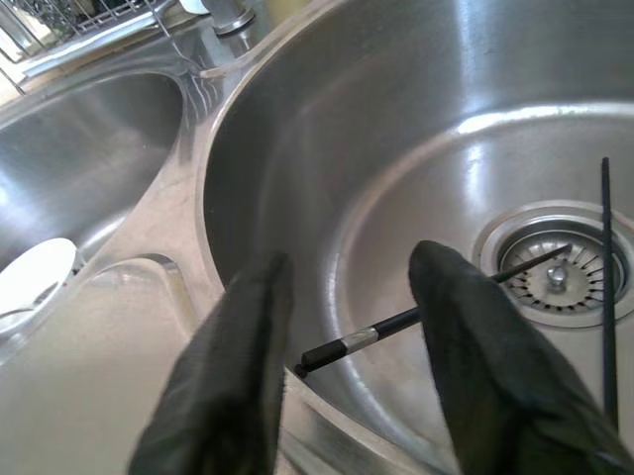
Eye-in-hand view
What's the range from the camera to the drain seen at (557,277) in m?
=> 0.273 m
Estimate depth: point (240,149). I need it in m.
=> 0.237 m
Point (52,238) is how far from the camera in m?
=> 0.442 m
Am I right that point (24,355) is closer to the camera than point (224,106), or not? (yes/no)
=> Yes
